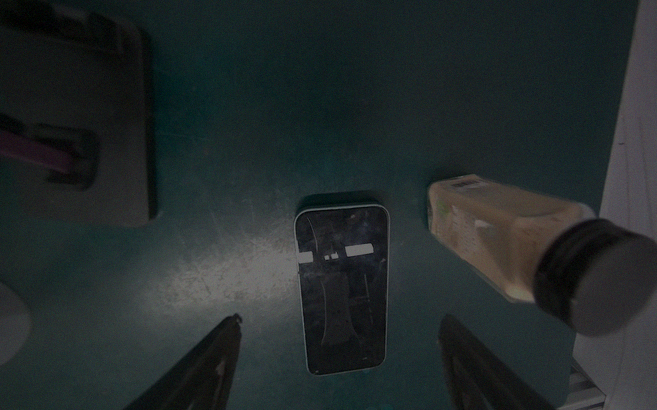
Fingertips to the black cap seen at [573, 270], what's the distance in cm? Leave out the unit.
9.1
